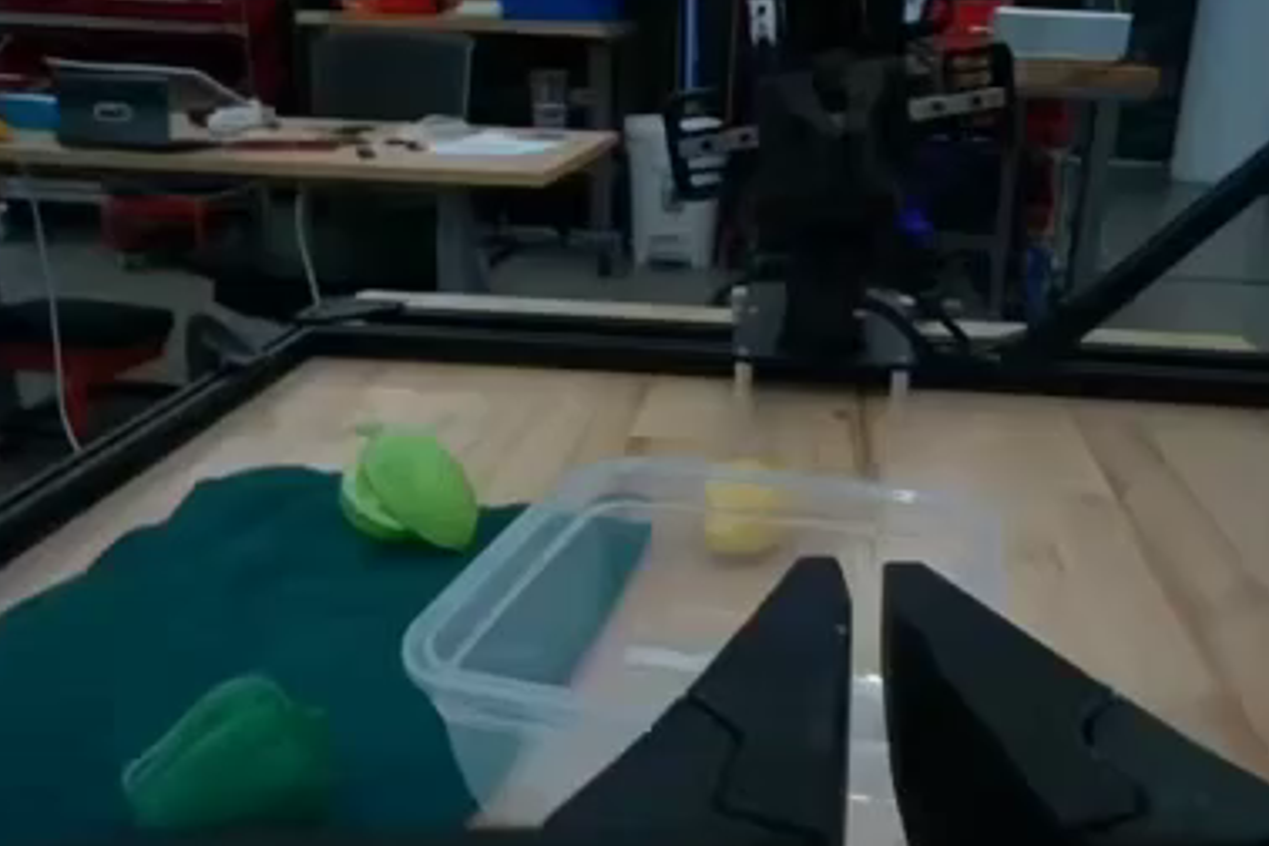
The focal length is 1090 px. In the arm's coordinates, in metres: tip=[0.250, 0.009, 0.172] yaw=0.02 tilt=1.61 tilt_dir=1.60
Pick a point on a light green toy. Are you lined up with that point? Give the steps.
Light green toy: at (404, 488)
Spot straight below the gripper: below the image
Error right in the image ≈ -0.170 m
Error up in the image ≈ 0.369 m
Image right, in the arm's axes = (cos(yaw), sin(yaw)) = (cos(0.02), sin(0.02)) = (1.000, 0.020)
Image up, in the arm's axes = (-sin(yaw), cos(yaw)) = (-0.020, 1.000)
Move = error right × image right + error up × image up = -0.170 × (1.000, 0.020) + 0.369 × (-0.020, 1.000) = (-0.177, 0.366) m
Goal = tip + move = (0.250, 0.009) + (-0.177, 0.366) = (0.073, 0.375) m
Length of the move = √((-0.177)² + 0.366²) = 0.407 m
Lined up (within 0.02 m)? 0.407 ≥ 0.02, so no
